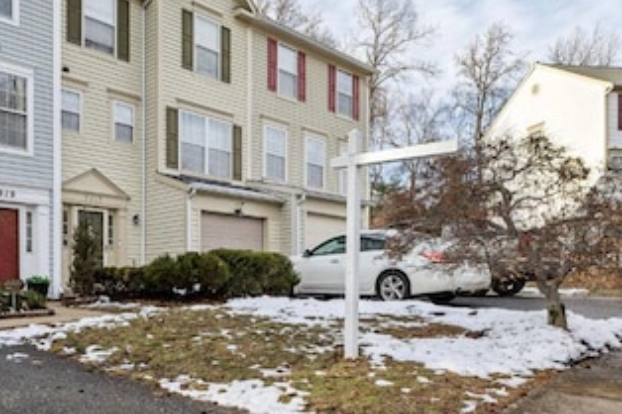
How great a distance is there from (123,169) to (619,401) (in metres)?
11.5

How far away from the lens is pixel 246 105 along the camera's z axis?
16586 millimetres

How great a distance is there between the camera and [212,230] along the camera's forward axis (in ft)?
47.9

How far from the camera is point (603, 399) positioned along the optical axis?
180 inches

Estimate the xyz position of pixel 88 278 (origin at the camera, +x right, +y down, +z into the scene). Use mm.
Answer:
(-4350, 1379, 11124)

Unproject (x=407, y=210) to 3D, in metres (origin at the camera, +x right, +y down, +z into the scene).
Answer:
(1.03, 0.07, 6.95)

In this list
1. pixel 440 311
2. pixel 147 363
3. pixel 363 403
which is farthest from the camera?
pixel 440 311

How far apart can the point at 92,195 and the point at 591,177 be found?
968 centimetres

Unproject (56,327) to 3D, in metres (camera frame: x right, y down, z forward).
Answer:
(-3.24, 1.53, 7.14)

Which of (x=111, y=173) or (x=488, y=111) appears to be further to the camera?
(x=488, y=111)

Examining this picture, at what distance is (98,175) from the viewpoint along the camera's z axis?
12965 mm

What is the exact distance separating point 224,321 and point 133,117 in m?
8.16

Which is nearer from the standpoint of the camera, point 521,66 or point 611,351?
point 611,351

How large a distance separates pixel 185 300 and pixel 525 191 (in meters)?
6.38

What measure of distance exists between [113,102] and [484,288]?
8.98 meters

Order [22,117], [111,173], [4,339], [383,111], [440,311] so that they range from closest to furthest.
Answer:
[4,339] → [440,311] → [22,117] → [111,173] → [383,111]

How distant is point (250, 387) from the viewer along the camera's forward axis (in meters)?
4.54

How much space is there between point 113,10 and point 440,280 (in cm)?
951

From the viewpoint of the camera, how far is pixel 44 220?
1129 cm

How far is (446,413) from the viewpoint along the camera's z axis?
4.03 m

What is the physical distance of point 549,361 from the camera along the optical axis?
5.82 meters

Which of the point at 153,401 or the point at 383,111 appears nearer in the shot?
the point at 153,401

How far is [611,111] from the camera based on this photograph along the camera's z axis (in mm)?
26099
